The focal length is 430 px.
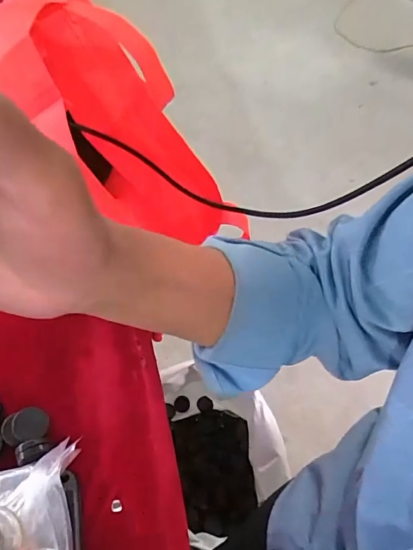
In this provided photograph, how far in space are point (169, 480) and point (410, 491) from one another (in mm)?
206

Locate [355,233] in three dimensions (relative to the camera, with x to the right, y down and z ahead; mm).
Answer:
(105, -28, 318)

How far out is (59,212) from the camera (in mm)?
148

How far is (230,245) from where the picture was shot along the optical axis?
0.312 m

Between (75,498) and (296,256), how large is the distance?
0.279m

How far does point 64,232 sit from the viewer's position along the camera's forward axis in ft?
0.504

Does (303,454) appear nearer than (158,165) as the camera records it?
No

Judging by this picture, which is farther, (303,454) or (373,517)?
(303,454)

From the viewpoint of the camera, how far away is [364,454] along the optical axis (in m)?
0.495

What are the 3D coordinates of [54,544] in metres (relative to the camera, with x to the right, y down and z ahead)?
(-0.116, 0.206, 0.297)

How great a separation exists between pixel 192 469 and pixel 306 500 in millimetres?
354

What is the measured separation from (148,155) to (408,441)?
37.1 cm

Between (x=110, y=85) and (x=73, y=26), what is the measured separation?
2.32 inches

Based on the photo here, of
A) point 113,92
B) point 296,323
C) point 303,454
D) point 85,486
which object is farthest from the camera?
point 303,454

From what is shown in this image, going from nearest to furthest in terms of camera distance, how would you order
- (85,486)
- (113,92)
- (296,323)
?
(296,323)
(85,486)
(113,92)

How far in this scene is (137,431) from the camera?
0.400 m

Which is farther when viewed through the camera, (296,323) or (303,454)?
(303,454)

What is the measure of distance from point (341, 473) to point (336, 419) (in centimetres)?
62.1

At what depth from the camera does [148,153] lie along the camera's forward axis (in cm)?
47.5

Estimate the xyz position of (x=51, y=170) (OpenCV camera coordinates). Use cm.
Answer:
(-5.2, -3.4, 14.2)

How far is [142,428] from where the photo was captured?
403 mm

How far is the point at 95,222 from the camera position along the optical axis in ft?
0.550

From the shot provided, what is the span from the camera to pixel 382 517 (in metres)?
0.359
